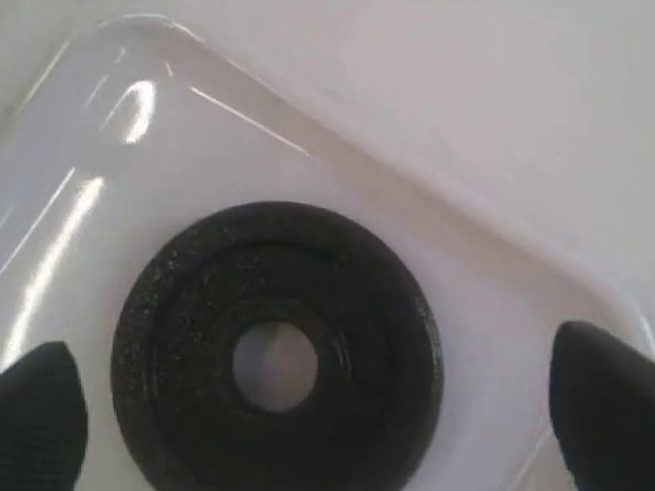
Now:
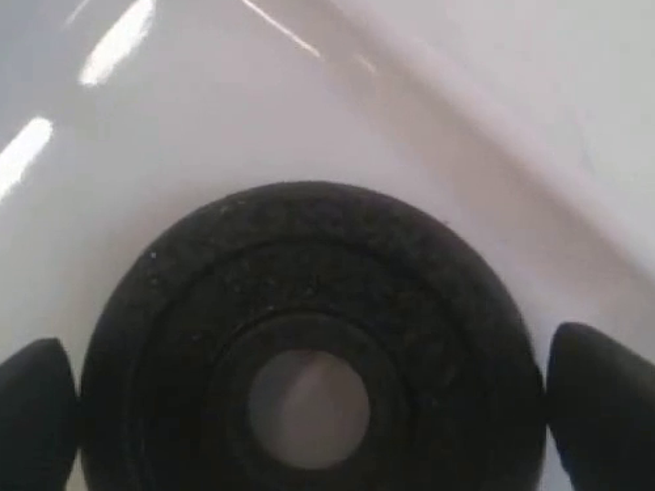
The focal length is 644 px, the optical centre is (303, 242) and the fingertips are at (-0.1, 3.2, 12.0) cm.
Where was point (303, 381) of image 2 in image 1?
[272, 348]
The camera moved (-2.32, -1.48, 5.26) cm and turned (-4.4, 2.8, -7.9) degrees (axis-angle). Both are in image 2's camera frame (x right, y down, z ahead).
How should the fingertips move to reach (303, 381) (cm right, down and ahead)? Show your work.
In image 1: (272, 348)
Lens distortion: small
Without the rotation = (272, 348) rotated by (4.4, -2.8, 7.9) degrees = (230, 291)
Parallax in y = 291 - 381 = -90 px
Pixels from centre = 291 - 242 = 49 px
Depth = (focal length * move down - pixels from centre * move ahead) / parallax = (644 * (-1.48) - 49 * 5.26) / (-90) = (-953.12 - 257.74) / (-90) = -1210.86 / (-90) = 13.5 cm
Right of the camera = (x - centre x) * depth / focal length = (303 - 303) * 13.5 / 644 = 0.0 cm
Down from the camera = (y - centre y) * depth / focal length = (381 - 242) * 13.5 / 644 = 2.9 cm
Offset = (right, down, depth) - fingertips = (0.0, 2.9, 13.5) - (-0.1, 3.2, 12.0) = (0.1, -0.3, 1.5) cm
Between the fingers? maybe
